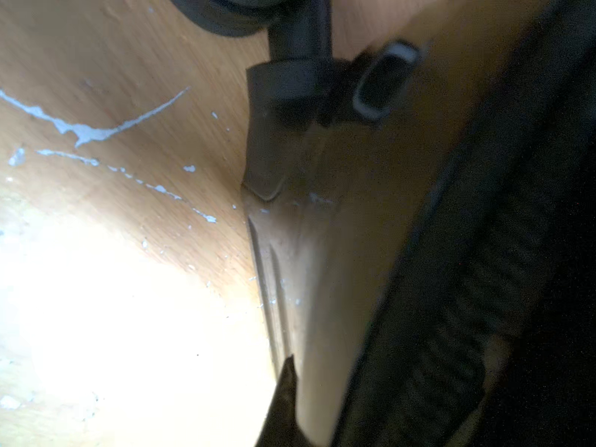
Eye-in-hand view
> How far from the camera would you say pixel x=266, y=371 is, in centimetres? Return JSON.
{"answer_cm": 18.9}
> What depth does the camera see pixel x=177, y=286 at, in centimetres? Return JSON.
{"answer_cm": 13.2}
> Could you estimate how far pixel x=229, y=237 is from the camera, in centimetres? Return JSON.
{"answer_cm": 13.8}
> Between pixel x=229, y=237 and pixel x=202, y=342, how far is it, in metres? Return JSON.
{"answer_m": 0.065}
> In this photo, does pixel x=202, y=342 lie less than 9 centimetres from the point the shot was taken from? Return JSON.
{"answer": false}
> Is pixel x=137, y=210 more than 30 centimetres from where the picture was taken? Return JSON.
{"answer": false}
